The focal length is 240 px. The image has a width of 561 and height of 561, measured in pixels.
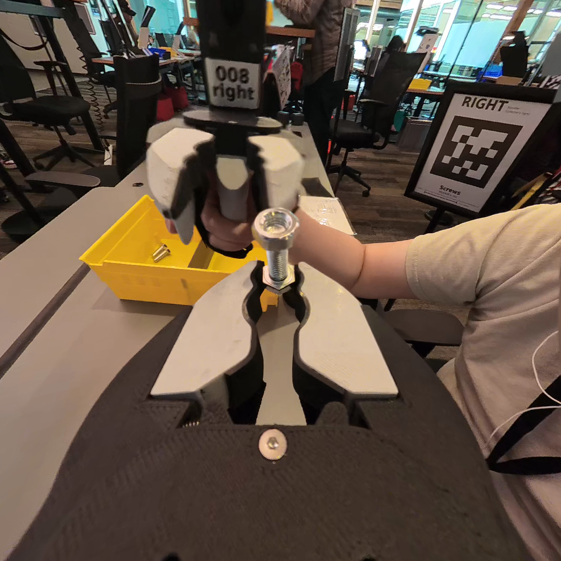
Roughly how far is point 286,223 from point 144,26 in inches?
195.47

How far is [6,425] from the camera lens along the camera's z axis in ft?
0.914

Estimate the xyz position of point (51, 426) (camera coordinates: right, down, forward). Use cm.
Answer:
(-27.3, 17.4, 28.1)

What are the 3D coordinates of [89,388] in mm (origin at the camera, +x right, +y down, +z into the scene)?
(-254, 144, 313)

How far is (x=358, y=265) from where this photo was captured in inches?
15.35

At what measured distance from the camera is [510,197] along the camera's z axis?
135.3 centimetres

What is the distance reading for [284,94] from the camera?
2.521 metres

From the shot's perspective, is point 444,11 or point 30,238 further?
point 444,11

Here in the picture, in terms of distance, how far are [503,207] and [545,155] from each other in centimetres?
27.1

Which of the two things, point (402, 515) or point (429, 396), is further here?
point (429, 396)

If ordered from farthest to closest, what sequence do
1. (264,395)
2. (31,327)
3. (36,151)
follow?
(36,151) > (31,327) > (264,395)

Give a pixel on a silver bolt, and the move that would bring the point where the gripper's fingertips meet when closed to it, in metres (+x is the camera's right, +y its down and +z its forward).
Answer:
(276,242), offset (-0.001, -0.005, -0.054)

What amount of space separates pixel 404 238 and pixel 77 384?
2.112m

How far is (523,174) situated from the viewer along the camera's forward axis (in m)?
1.301

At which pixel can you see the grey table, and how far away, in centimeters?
[60,318], 38.4 centimeters

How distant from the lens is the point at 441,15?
465.7cm

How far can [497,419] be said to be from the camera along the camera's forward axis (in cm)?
29.5

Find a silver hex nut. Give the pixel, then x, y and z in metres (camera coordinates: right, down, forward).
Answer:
(278,280), at (-0.001, 0.000, 0.117)

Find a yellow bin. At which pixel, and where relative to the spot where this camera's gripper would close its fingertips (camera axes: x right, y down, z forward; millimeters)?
(145, 273), offset (-203, -2, 212)

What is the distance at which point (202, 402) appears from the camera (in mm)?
63

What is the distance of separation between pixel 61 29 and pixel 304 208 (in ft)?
17.729
